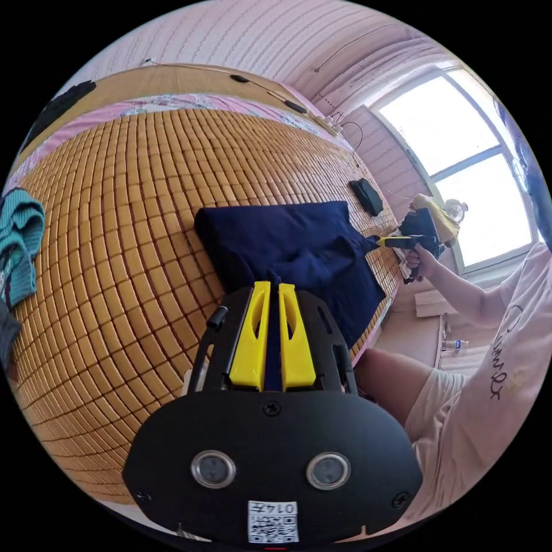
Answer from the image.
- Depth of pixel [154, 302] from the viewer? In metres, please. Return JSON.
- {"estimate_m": 0.231}
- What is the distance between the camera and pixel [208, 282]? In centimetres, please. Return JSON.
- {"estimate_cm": 29.5}
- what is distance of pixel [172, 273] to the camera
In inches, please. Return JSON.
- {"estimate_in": 10.3}
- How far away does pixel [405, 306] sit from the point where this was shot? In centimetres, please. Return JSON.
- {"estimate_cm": 197.2}
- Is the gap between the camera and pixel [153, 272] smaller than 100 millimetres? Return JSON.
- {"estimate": false}
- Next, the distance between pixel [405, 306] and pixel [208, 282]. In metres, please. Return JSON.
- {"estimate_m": 2.665}
